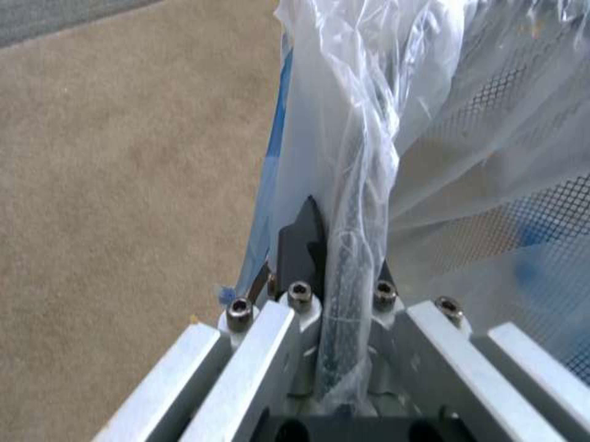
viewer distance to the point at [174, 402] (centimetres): 6.7
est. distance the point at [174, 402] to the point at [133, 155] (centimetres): 63.0
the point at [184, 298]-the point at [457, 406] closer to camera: point at [457, 406]
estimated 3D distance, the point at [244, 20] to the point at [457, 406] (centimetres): 105.1
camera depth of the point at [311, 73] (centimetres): 12.4
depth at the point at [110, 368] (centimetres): 45.1
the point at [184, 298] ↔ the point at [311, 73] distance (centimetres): 48.5
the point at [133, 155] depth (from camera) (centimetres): 60.5
